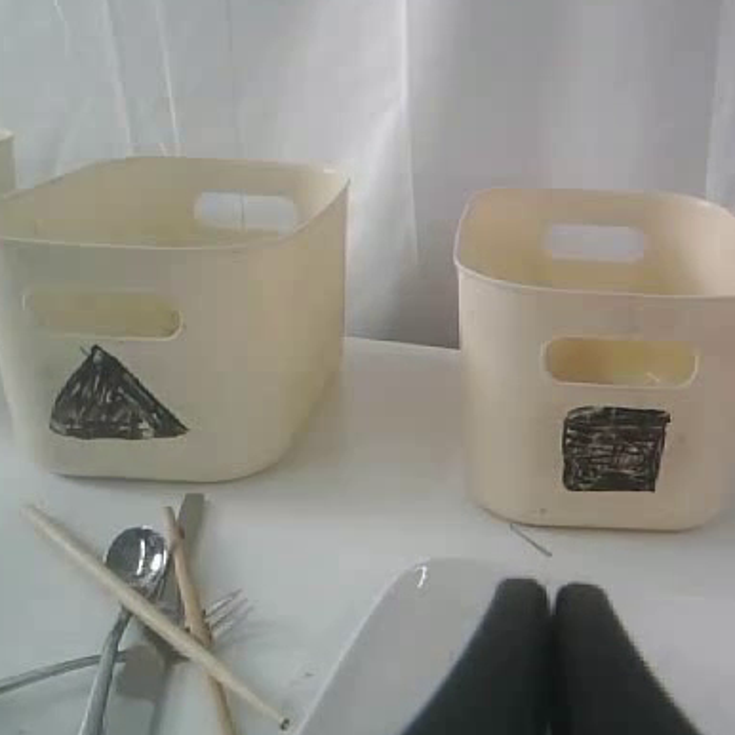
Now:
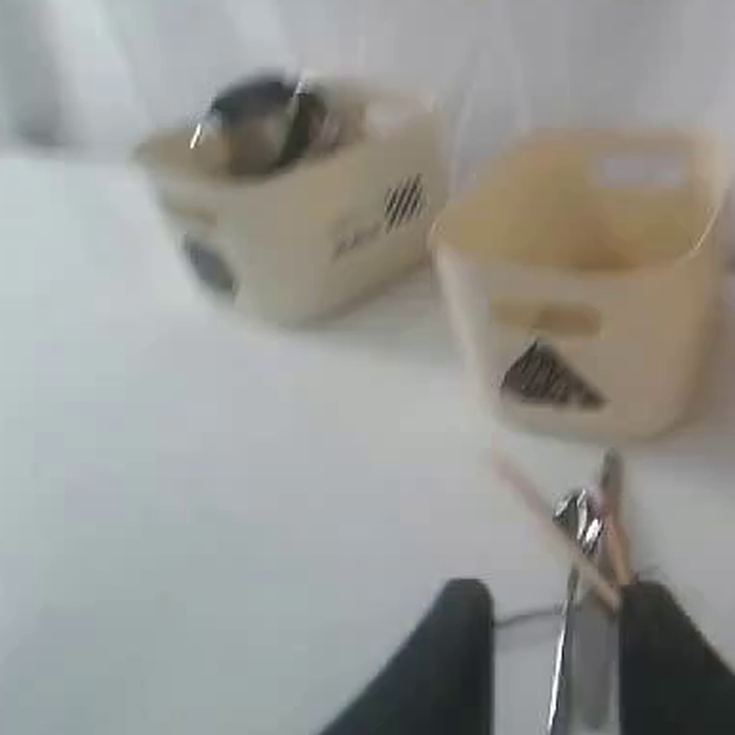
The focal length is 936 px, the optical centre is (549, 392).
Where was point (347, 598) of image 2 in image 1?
out of view
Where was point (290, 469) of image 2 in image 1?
out of view
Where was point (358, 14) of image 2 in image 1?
out of view
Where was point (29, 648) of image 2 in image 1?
out of view
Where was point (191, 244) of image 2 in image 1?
out of view
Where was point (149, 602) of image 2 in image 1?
out of view
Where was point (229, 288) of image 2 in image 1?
out of view
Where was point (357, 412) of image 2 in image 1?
out of view
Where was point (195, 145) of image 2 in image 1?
out of view
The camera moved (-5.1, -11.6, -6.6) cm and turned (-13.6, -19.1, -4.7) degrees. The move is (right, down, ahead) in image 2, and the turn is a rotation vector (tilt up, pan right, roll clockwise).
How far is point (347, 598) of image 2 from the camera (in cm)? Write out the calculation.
In image 1: out of view, so can't triangulate
Estimated depth ≈ 54.9 cm
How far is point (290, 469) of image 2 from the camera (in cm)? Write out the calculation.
In image 1: out of view, so can't triangulate
Estimated depth ≈ 64.6 cm
